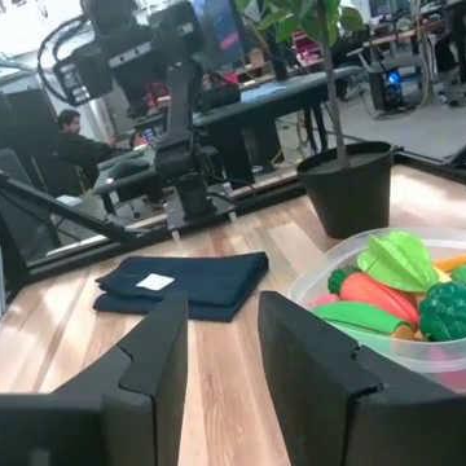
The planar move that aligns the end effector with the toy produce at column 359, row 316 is 12.0 centimetres to the right and 11.2 centimetres down.
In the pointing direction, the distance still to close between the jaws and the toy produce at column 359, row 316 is 17.8 centimetres.
